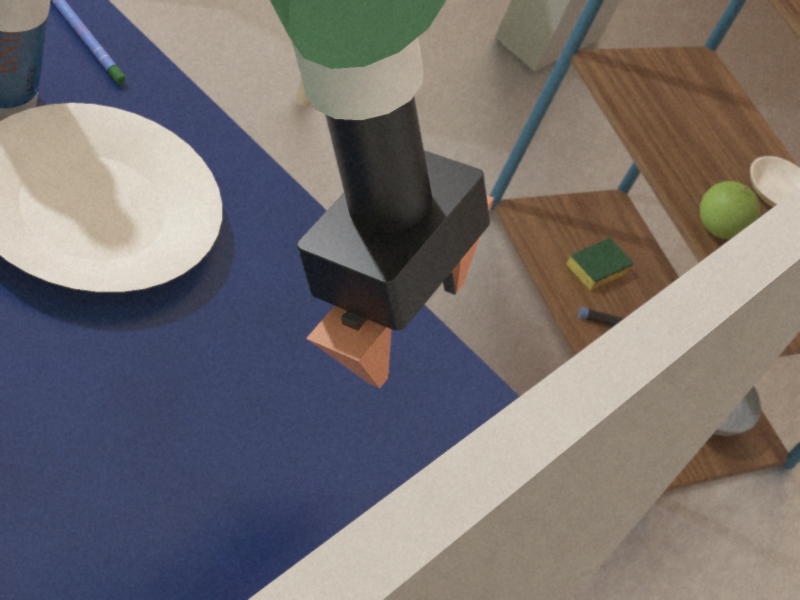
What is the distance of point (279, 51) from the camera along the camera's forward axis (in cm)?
212.0

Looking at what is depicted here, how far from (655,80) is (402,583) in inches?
62.39

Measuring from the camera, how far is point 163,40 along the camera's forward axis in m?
2.052

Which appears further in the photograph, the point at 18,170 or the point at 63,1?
the point at 63,1

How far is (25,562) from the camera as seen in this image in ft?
2.186

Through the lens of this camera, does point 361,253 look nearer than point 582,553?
Yes

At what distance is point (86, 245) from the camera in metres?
0.804

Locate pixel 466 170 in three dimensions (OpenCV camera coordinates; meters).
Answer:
(0.032, -0.063, 0.639)

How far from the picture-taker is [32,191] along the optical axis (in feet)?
2.684

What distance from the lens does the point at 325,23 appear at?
0.503 metres

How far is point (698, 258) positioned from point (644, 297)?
0.371 m

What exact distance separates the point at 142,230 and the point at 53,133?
0.090 m

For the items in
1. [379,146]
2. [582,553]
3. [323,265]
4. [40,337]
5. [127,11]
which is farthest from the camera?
[127,11]

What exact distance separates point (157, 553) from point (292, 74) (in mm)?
1486

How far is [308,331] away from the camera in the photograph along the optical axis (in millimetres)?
819

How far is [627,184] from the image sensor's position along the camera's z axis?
83.56 inches

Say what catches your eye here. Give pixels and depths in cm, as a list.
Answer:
- plate [102, 198]: 83.2 cm

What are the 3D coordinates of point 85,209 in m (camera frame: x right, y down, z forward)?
(-0.196, -0.056, 0.822)
